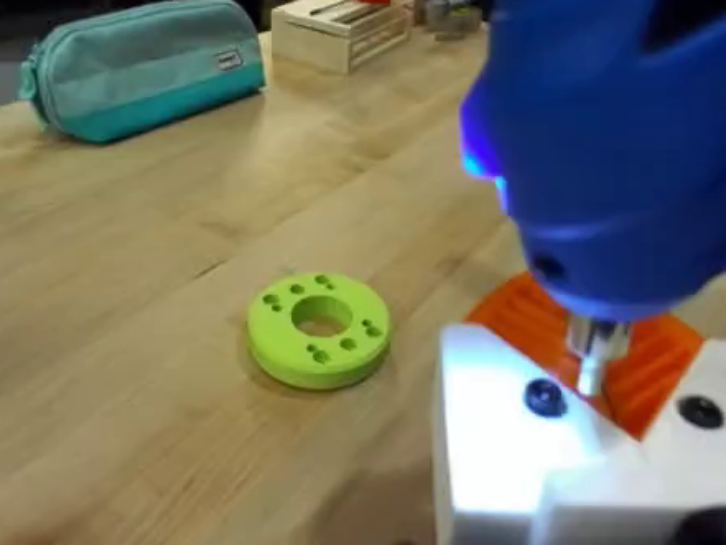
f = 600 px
[request] the depth at the wooden box at (351, 27) (cm)?
[reply] 69.8 centimetres.
[request] Measure the teal pouch at (139, 61) for me, longest side. (in cm)
[reply] 22.2 centimetres.
[request] which of the teal pouch at (139, 61) and the disc at (318, 330) does the camera see from farther away
[reply] The teal pouch.
